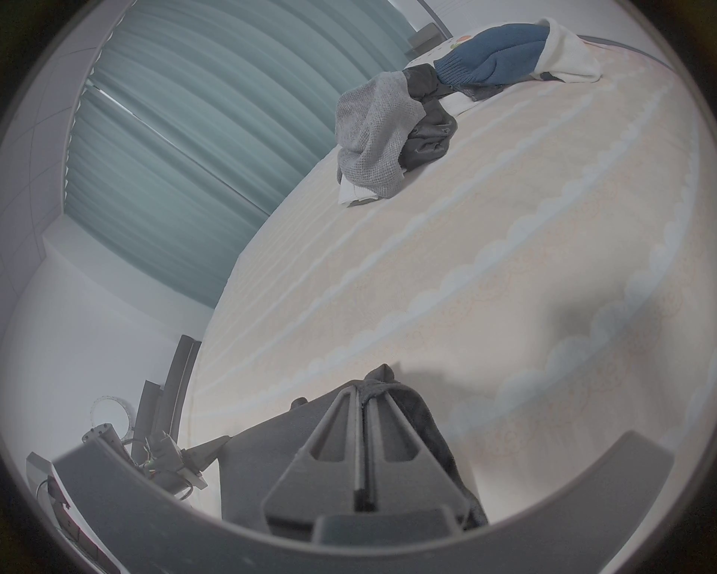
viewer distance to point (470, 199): 5.6 inches
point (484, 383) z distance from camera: 3.3 inches
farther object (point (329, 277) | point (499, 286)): Point (329, 277)
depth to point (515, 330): 3.3 inches
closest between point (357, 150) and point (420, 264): Point (420, 264)
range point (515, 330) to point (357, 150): 10.0 inches
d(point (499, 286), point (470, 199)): 3.4 inches
